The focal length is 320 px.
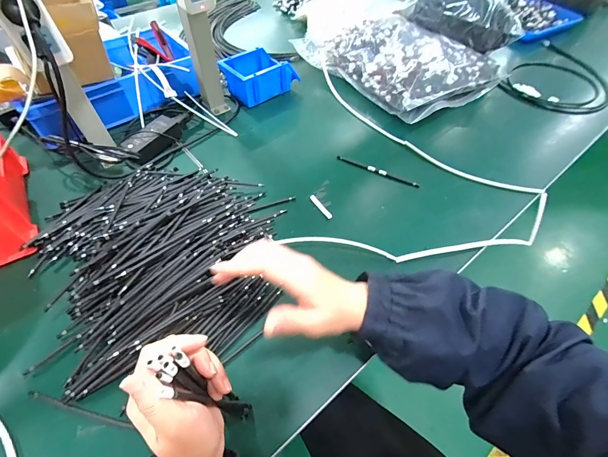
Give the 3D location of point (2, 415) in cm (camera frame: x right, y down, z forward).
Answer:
(-33.1, 20.5, 35.1)

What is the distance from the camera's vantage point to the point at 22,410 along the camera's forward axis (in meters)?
0.355

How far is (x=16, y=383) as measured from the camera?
37.2 centimetres

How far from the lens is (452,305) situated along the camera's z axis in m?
0.319

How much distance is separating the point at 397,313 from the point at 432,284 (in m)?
0.051

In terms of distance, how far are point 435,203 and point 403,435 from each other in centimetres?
39.8

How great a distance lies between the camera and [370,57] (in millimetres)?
728

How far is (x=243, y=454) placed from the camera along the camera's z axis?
32.9 centimetres

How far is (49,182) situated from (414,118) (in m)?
0.699

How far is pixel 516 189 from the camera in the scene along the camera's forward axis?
0.553 meters

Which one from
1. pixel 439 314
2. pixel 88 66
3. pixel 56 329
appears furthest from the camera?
pixel 88 66

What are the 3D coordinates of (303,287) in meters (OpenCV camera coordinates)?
(0.000, 0.053, 0.286)

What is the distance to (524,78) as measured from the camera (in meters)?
1.040

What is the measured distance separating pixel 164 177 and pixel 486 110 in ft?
2.448

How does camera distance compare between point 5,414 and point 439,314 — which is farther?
point 5,414

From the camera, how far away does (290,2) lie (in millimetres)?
1030

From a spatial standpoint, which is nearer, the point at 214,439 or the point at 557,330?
the point at 214,439

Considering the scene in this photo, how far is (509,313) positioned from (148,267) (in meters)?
0.406

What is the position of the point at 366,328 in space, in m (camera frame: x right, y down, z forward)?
(0.062, 0.101, 0.321)

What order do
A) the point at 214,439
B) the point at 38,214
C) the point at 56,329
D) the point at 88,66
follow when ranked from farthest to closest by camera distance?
the point at 88,66 > the point at 38,214 > the point at 56,329 > the point at 214,439

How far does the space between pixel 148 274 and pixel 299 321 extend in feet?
0.734

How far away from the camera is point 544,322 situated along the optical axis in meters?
0.327

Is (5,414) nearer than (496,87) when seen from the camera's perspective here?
Yes
